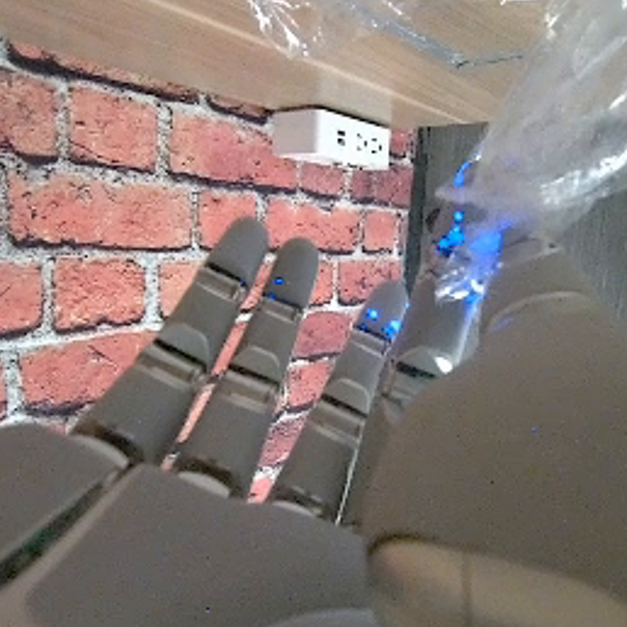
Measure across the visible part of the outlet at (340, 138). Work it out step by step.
Actual size ≈ 14.6 cm
Edges: (272, 130), (388, 144)
Apparent size = √((388 - 272)² + (144 - 130)²) = 117 px
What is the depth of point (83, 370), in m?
0.51
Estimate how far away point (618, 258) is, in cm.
159.7
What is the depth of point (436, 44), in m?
0.37
